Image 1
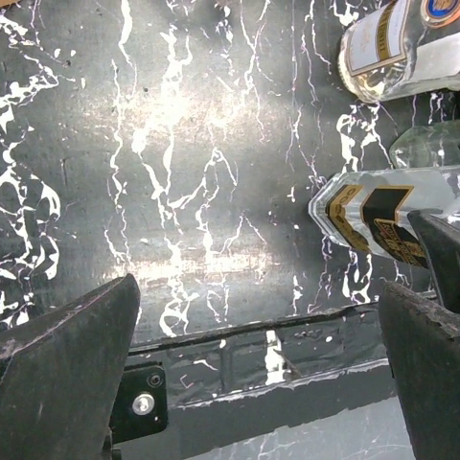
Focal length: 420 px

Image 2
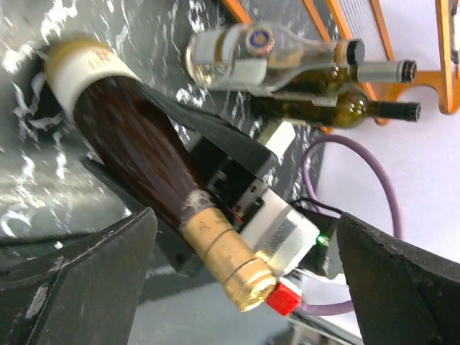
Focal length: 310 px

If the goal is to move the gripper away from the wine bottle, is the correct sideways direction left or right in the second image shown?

right

